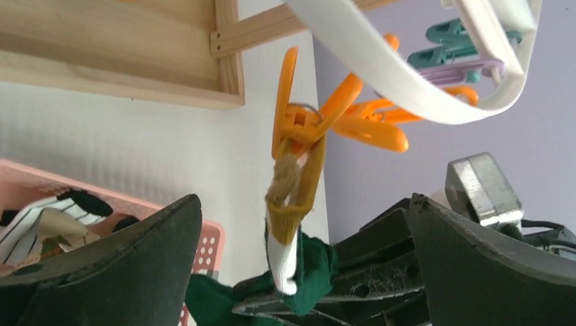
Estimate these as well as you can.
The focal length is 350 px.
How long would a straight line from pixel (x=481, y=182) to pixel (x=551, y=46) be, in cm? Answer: 68.8 centimetres
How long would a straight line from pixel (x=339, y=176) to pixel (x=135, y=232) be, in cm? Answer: 86.9 centimetres
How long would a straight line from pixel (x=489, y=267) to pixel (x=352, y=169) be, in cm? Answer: 85.7 centimetres
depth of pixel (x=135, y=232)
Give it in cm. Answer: 10.3 centimetres
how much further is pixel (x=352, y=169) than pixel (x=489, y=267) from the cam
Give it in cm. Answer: 84.8 centimetres
